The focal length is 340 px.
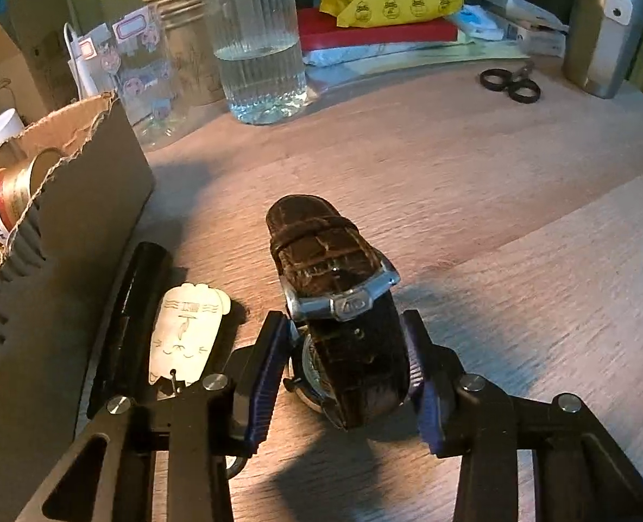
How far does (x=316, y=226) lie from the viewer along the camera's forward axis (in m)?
0.10

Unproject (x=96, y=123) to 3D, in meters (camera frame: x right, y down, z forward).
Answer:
(-0.110, -0.063, 0.125)

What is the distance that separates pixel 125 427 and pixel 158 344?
68 mm

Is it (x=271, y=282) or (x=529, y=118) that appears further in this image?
(x=529, y=118)

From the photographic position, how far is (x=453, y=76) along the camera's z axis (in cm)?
24.7

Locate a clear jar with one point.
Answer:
(141, 61)

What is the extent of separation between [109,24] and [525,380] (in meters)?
0.34

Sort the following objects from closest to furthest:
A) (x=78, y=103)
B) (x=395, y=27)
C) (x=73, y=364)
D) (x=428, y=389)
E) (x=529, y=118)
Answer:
(x=428, y=389)
(x=73, y=364)
(x=78, y=103)
(x=529, y=118)
(x=395, y=27)

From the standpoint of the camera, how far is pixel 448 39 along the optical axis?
0.26m

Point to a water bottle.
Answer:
(250,12)

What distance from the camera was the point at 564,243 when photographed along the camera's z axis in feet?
0.46

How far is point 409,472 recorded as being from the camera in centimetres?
9.7

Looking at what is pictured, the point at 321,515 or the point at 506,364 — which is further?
the point at 506,364

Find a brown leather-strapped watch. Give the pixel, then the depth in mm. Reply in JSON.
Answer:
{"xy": [342, 305], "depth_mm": 86}

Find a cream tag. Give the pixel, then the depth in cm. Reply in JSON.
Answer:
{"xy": [187, 338], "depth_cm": 12.6}

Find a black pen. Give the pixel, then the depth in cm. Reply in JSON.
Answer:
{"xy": [141, 300], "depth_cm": 13.0}

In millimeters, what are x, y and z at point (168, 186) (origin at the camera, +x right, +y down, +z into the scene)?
(-99, -45, 195)

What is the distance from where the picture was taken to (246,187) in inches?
7.33

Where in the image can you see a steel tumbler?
[605,29]

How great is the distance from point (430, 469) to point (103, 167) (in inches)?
7.47

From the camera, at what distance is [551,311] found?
122 mm

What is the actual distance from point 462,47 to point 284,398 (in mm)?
349

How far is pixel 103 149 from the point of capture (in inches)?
5.21
